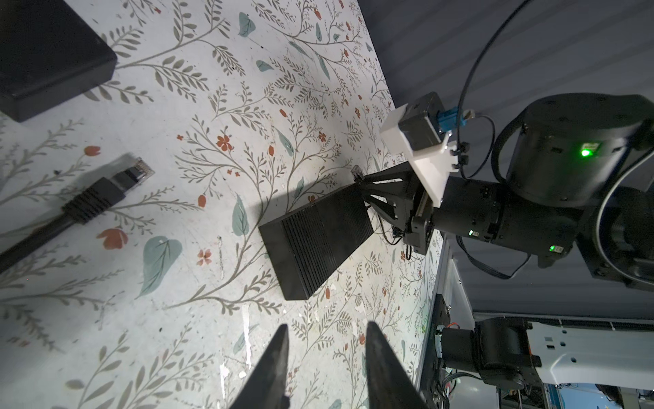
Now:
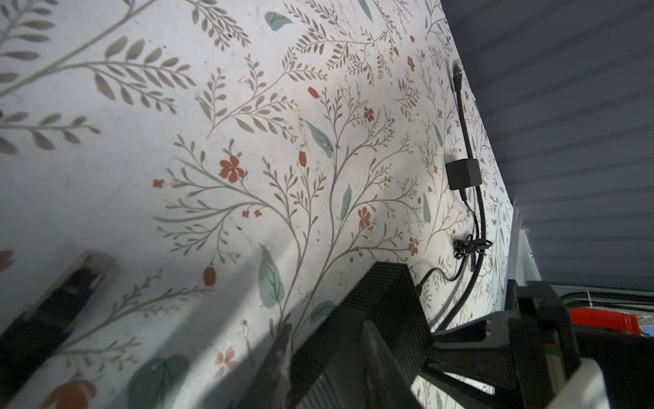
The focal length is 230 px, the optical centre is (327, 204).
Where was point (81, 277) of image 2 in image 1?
[135, 170]
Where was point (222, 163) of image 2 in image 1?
[218, 137]
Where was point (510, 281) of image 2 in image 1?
[438, 296]
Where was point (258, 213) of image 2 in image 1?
[237, 174]
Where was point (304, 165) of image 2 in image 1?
[271, 154]
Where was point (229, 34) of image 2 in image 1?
[233, 67]
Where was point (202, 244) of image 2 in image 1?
[200, 180]
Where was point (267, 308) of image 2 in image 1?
[235, 235]
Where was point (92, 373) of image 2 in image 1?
[127, 229]
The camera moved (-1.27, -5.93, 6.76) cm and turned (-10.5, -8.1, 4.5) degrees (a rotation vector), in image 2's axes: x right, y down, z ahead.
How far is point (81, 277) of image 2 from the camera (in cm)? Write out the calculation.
Match in image 1: (135, 170)
Lens distortion: small
Without the rotation = (135, 170) rotated by (10.5, 8.1, -4.5) degrees = (176, 144)
Parallax in y = 144 - 277 = -133 px
Pixels from centre = 144 - 204 = -60 px
Depth = (focal length · move down - pixels from centre · move ahead) / parallax = (230 · (-5.93) - (-60) · 6.76) / (-133) = (-1363.9 - (-405.6)) / (-133) = -958.3 / (-133) = 7.2 cm
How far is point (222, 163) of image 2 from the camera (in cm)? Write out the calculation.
Match in image 1: (218, 137)
Lens distortion: small
Without the rotation = (218, 137) rotated by (10.5, 8.1, -4.5) degrees = (243, 102)
Parallax in y = 102 - 163 = -61 px
Pixels from centre = 102 - 204 = -102 px
Depth = (focal length · move down - pixels from centre · move ahead) / parallax = (230 · (-5.93) - (-102) · 6.76) / (-61) = (-1363.9 - (-689.52)) / (-61) = -674.38 / (-61) = 11.1 cm
